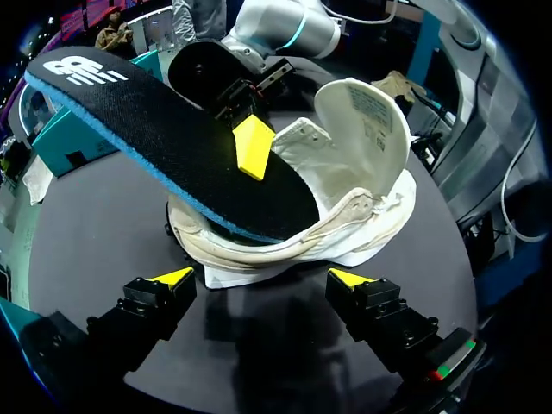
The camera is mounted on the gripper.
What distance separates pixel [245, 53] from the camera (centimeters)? 18.4
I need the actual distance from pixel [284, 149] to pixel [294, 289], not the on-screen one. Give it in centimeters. 13.5
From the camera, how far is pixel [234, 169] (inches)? 4.0
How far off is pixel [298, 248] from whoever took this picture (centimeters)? 10.7
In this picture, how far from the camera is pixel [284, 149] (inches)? 5.9
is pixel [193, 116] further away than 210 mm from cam no
